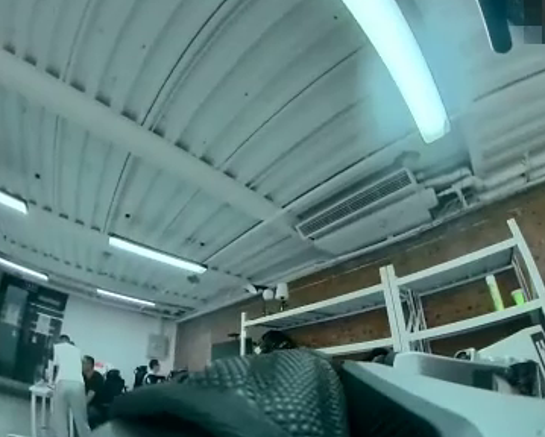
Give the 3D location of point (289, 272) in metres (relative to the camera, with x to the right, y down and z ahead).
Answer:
(0.239, 0.826, 3.463)

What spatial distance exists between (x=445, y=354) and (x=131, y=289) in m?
5.567

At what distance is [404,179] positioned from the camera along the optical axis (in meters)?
1.713

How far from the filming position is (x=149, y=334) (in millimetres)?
5263

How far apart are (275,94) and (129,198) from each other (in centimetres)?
197.4

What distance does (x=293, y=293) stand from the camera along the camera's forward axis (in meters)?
3.239

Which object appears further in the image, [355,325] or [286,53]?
[355,325]

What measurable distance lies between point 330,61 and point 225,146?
3.438 feet

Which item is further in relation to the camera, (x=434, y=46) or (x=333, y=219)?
(x=333, y=219)

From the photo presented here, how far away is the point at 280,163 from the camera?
2.070 metres

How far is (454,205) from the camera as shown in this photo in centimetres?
178.9

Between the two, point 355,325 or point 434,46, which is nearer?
point 434,46

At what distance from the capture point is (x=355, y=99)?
4.916 ft

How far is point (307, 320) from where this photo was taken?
255.7 centimetres

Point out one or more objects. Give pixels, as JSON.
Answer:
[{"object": "mesh strap", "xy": [286, 424]}]

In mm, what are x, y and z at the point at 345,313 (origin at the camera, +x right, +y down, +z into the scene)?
(796, 1077, 2350)

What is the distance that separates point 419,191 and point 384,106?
805 mm

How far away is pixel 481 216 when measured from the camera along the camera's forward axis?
5.460 ft
